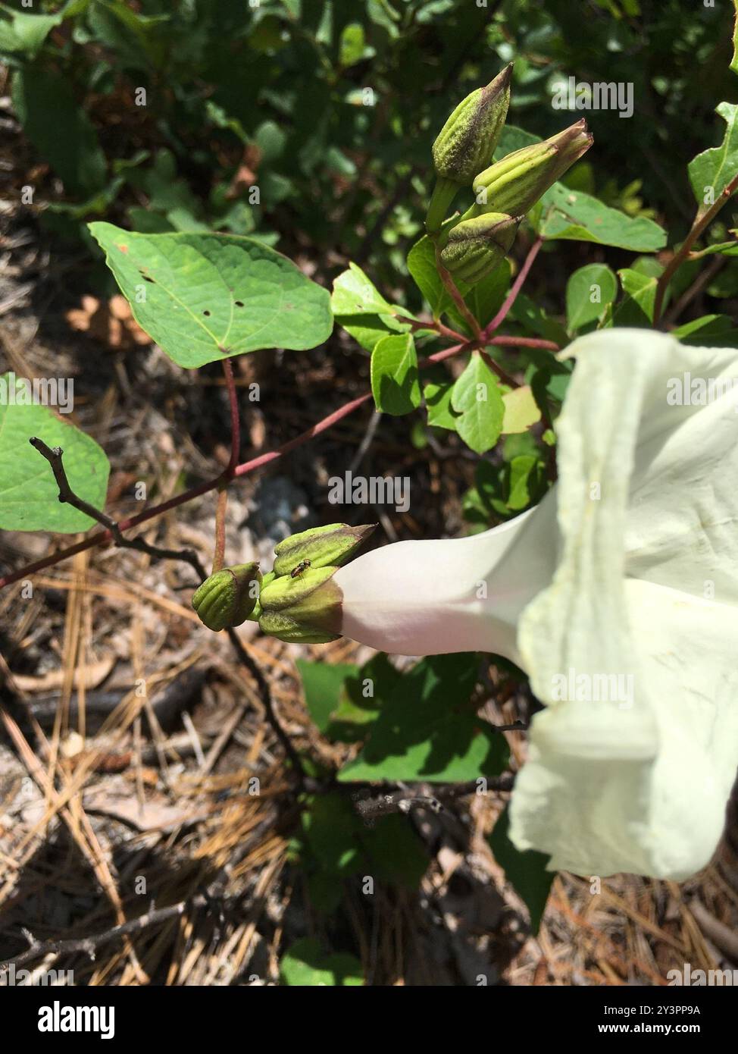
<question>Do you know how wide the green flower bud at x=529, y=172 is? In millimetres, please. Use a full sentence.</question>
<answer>The green flower bud at x=529, y=172 has a width of 8 mm.</answer>
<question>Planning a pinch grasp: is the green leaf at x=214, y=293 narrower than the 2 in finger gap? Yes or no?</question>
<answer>Yes</answer>
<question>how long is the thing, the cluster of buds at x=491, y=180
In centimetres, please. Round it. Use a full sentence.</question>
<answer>In the real world, the longest dimension of the cluster of buds at x=491, y=180 is about 3 cm.</answer>
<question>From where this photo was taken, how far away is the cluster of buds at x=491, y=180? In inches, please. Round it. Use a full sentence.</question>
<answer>The distance between the lens and the cluster of buds at x=491, y=180 is 6 in.</answer>
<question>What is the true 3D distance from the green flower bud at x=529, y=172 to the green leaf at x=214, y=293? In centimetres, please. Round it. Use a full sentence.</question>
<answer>The vector from the green flower bud at x=529, y=172 to the green leaf at x=214, y=293 has a length of 6 cm.</answer>
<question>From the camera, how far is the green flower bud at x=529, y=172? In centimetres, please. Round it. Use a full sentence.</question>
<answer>Looking through the camera, the green flower bud at x=529, y=172 is about 15 cm away.</answer>
